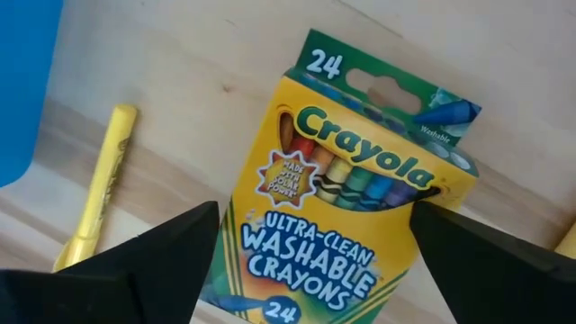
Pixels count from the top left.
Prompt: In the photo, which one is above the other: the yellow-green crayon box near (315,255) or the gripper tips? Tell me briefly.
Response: The gripper tips appear above the yellow-green crayon box near (315,255) in the photo.

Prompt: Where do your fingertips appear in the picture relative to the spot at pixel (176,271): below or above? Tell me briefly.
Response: In the picture, the fingertips are above the spot at pixel (176,271).

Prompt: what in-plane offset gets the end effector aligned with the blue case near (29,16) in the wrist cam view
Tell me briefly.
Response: You'd go 10.8 cm to the left and 6.9 cm up.

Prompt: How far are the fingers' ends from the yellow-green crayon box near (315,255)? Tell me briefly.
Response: Approximately 1.6 cm.

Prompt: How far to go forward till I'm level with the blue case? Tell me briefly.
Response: Approx. 2.5 cm.

